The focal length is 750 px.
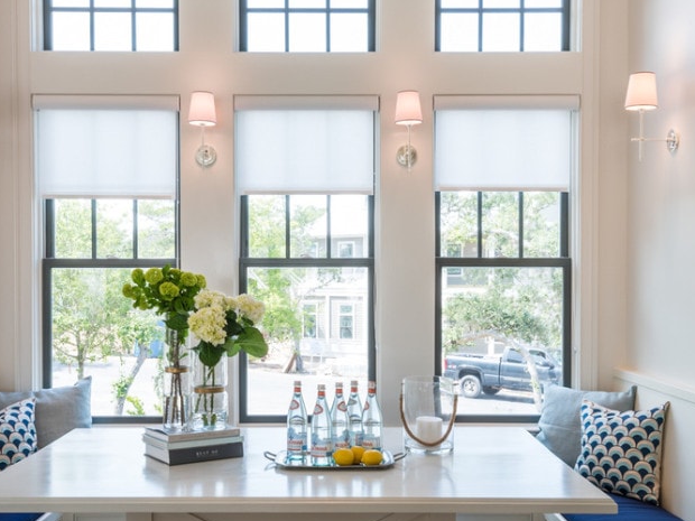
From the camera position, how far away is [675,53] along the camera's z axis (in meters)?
3.36

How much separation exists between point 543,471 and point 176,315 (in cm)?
134

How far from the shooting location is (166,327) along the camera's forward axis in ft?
8.70

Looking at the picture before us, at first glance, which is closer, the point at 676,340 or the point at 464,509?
the point at 464,509

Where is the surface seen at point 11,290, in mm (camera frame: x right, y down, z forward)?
(-1690, 153, 3757)

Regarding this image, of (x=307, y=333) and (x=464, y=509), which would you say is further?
(x=307, y=333)

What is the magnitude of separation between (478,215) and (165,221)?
1.62 metres

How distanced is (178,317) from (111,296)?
1419 millimetres

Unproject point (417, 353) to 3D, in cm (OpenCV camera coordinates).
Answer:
(35, 47, 381)

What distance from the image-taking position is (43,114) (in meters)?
3.83

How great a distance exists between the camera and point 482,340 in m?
3.94

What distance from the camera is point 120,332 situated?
391 centimetres

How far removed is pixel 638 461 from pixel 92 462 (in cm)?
224

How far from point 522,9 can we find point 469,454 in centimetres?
246

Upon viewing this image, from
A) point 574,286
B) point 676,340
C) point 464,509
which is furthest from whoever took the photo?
point 574,286

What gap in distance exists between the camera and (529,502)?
2125 mm

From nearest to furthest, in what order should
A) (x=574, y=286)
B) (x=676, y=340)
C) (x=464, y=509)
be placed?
(x=464, y=509)
(x=676, y=340)
(x=574, y=286)

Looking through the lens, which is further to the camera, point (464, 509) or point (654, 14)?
point (654, 14)

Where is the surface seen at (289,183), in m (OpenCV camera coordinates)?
(-0.29, -0.39, 3.85)

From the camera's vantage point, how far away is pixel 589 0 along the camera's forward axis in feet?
12.7

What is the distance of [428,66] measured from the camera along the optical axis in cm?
385

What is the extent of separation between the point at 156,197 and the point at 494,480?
7.56 ft

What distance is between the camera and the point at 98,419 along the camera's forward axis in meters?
3.87
